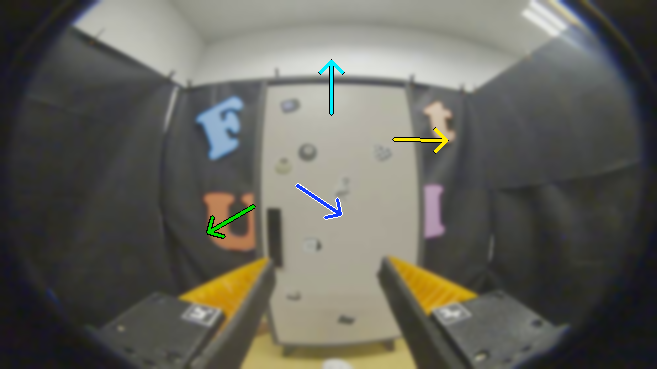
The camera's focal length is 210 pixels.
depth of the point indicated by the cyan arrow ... 136.3 centimetres
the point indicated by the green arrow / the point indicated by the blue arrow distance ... 83.4 centimetres
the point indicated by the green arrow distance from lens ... 94.3 centimetres
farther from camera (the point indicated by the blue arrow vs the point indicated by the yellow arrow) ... the point indicated by the yellow arrow
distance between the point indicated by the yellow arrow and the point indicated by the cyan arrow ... 106.4 centimetres
